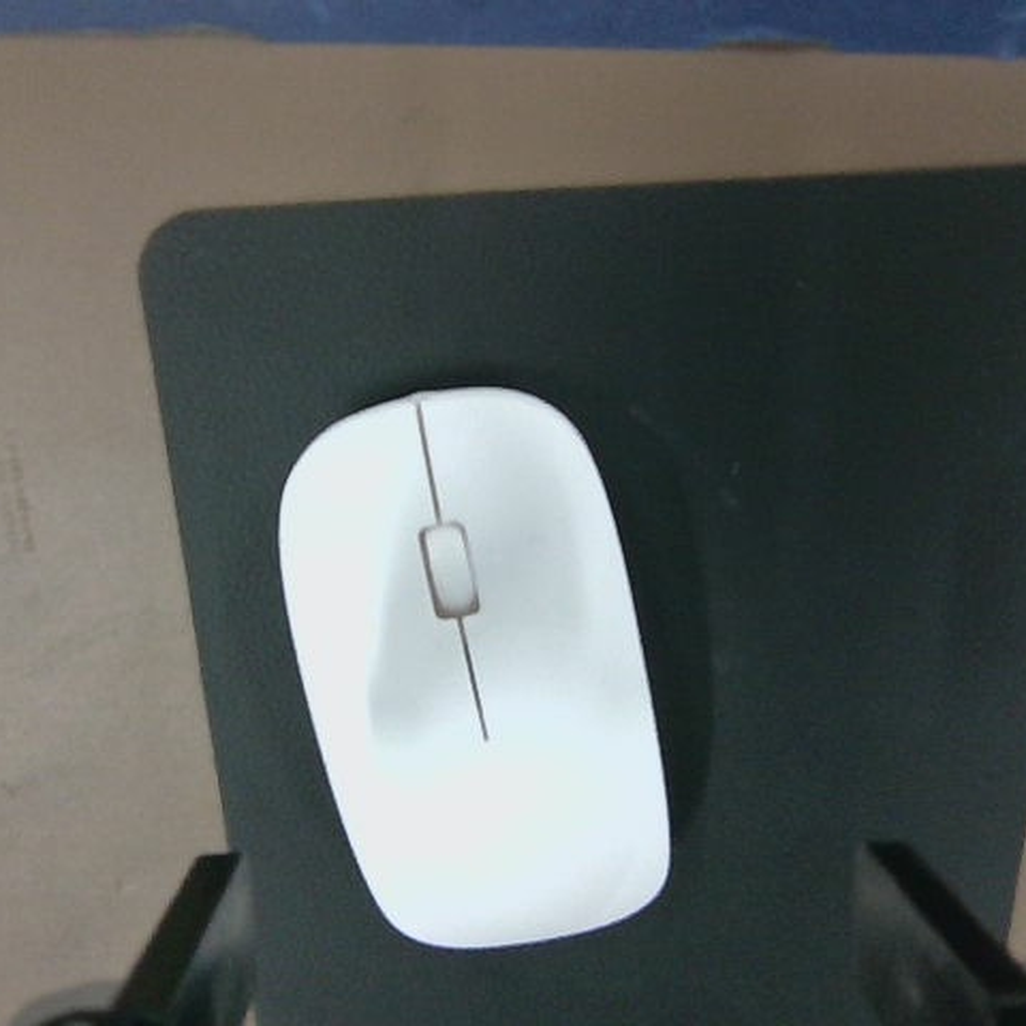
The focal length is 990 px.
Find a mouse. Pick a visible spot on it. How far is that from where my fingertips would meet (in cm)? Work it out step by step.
Where the fingertips would meet: pixel (547, 877), depth ≈ 16.0 cm
Mouse: pixel (460, 603), depth ≈ 16.2 cm
Ahead = object depth - fingertip depth = 16.2 - 16.0 = 0.2 cm
Right of the fingertips ≈ -1.4 cm
Down from the fingertips ≈ -4.4 cm
Distance = √(ahead² + right² + down²) = √(0.2² + (-1.4)² + (-4.4)²) = 4.6 cm
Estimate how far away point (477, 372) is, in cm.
17.3
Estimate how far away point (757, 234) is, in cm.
16.6
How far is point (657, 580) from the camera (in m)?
0.18
